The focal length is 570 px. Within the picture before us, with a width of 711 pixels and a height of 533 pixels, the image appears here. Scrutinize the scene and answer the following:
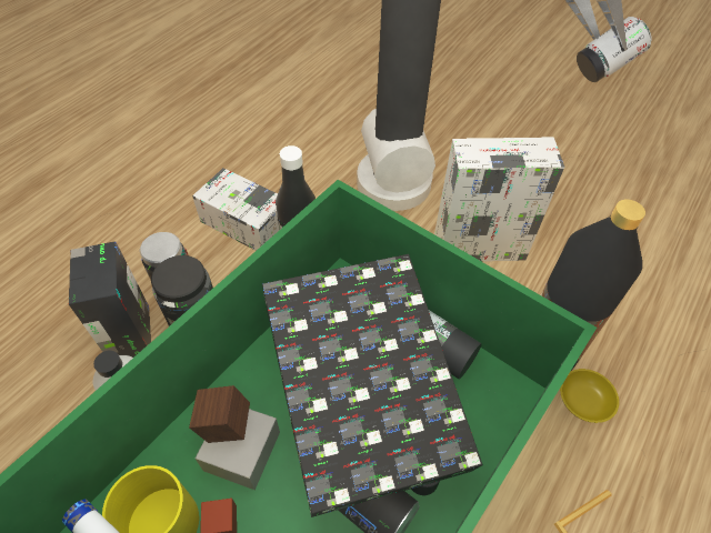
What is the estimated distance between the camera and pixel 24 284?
0.910 metres

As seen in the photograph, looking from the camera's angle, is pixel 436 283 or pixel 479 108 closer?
pixel 436 283

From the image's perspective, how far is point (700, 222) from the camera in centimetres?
100.8

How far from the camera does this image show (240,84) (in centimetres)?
123.3

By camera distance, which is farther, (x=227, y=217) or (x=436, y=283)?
(x=227, y=217)

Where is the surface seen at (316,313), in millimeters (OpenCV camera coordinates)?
(-49, 59, 709)

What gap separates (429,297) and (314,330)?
0.732 ft

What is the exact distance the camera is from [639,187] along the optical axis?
41.72 inches

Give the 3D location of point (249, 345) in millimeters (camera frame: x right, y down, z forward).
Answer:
(-158, 118, 843)

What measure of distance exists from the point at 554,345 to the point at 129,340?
0.577 m

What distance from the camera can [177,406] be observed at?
76.3 centimetres

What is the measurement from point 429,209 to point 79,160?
0.673 meters

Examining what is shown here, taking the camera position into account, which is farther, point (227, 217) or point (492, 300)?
point (227, 217)

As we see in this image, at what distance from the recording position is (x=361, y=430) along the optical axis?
0.647 metres

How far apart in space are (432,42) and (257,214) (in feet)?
1.227

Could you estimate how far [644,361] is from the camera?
0.841 metres

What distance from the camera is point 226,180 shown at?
0.963 metres

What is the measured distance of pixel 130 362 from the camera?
643 mm

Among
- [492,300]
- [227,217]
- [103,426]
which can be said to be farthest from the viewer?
[227,217]

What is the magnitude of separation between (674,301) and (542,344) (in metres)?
0.311

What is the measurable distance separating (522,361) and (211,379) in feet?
1.448

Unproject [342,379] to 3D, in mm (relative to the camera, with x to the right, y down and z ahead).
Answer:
(-15, 134, 673)

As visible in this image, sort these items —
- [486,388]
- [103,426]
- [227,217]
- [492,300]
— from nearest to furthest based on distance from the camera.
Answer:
[103,426], [492,300], [486,388], [227,217]
